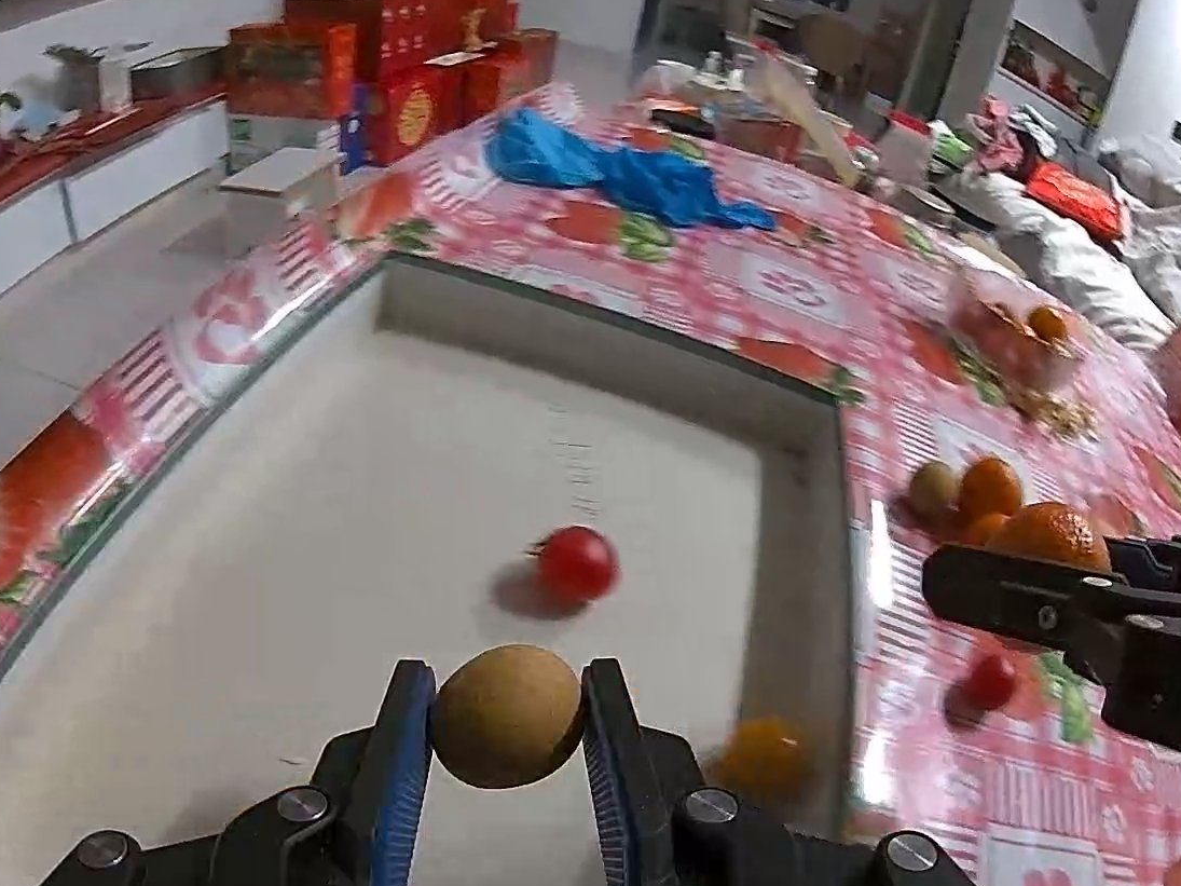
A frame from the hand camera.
1. If you set aside whichever of the red cherry tomato at 578,564 and the small brown round fruit at 508,716 is farther from the camera, is the small brown round fruit at 508,716 what remains?
(a) no
(b) yes
(b) yes
2. Scanning upward from the bottom edge of the image, which of the small orange fruit at 767,753 or the red cherry tomato at 578,564 do you hit first?
(a) the small orange fruit
(b) the red cherry tomato
(a) the small orange fruit
3. Suppose something hits the small brown round fruit at 508,716 on the side opposite the small orange fruit at 767,753. Does the small brown round fruit at 508,716 move left or right in the image?
(a) left
(b) right
(b) right
